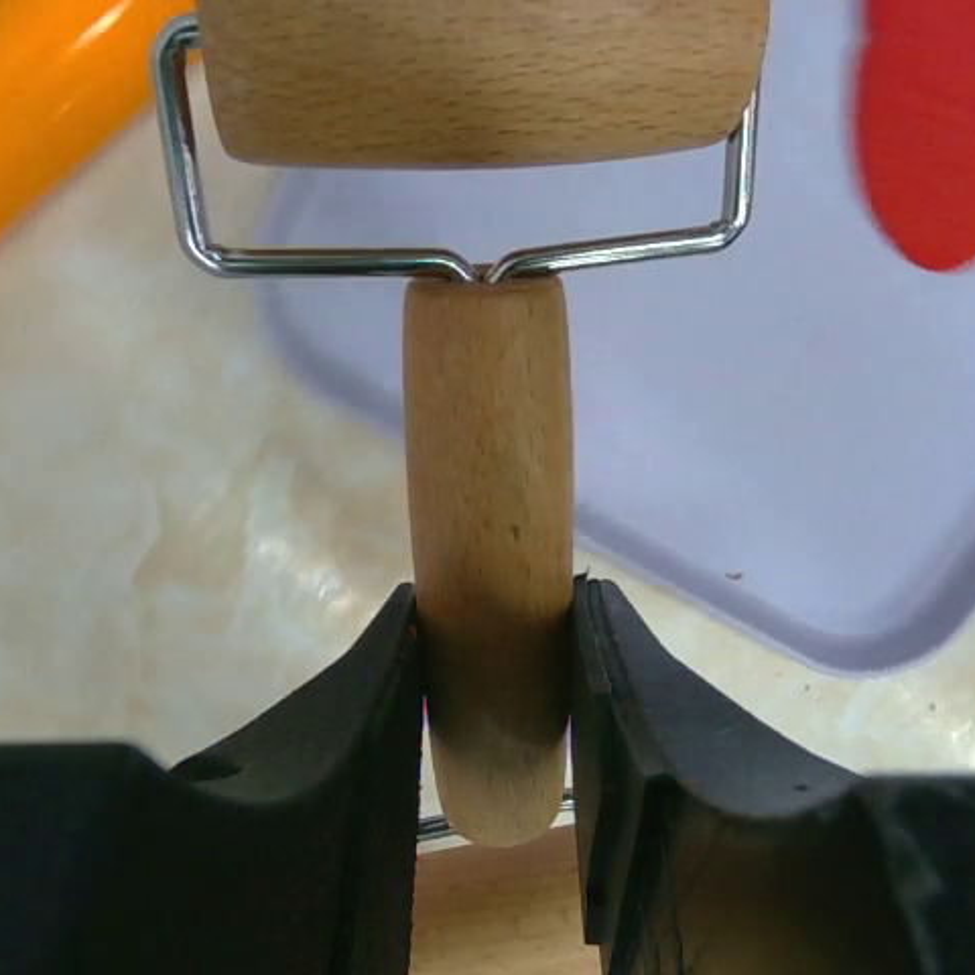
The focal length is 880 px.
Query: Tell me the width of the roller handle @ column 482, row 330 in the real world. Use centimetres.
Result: 2.2 cm, roughly.
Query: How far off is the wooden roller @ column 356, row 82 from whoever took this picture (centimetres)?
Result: The depth is 9.1 cm.
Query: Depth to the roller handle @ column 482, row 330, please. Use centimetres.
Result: Roughly 10.9 cm.
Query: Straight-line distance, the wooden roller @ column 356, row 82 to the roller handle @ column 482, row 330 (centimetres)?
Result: I get 3.2 cm.
